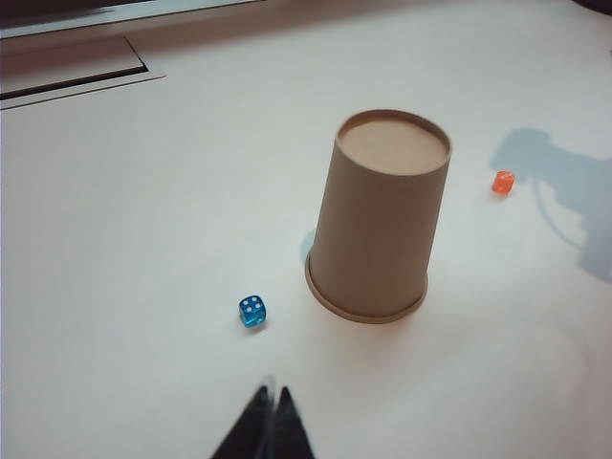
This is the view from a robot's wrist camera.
Question: How far are the pincers' tips from the orange die @ <504, 183> in millimeters?
Answer: 274 mm

Question: Please estimate how far the blue die @ <253, 312> lies ahead of the gripper tips along its pointing axis. I need it in millimeters.
Answer: 110 mm

Question: the depth at the tan paper cup in millimeters?
Answer: 194 mm

Question: what's the side-to-side gap from the fingers to the blue die @ <253, 312>
I need it in millimeters.
Answer: 23 mm left

